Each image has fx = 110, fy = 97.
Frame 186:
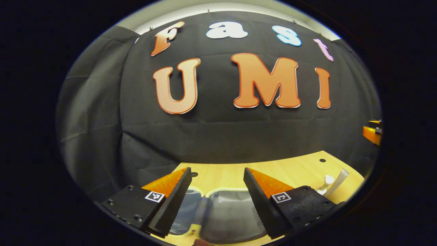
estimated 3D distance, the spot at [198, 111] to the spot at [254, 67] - 41 centimetres
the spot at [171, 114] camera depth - 61 centimetres
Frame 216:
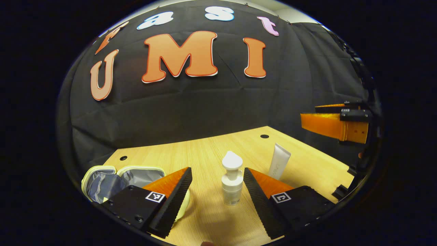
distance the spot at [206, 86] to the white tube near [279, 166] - 52 centimetres
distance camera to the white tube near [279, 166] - 23 centimetres
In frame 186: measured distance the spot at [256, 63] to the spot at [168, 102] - 56 centimetres
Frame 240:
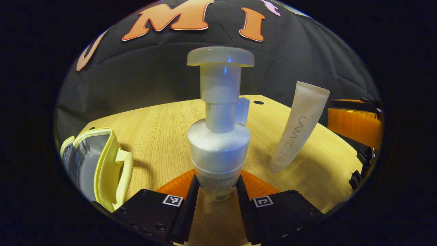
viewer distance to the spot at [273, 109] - 45 centimetres
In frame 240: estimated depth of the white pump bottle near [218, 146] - 7 centimetres
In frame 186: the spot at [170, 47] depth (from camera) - 50 centimetres
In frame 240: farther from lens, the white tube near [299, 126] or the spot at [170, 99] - the spot at [170, 99]
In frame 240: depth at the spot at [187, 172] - 13 centimetres
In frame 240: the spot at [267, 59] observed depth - 52 centimetres
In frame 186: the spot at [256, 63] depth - 47 centimetres
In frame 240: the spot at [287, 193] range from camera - 6 centimetres
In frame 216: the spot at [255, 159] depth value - 43 centimetres
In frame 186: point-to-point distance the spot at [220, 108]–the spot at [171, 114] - 30 centimetres
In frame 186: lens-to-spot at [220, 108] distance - 56 centimetres
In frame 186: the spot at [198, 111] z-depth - 59 centimetres
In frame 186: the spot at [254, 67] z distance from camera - 48 centimetres
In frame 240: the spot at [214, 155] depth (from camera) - 7 centimetres
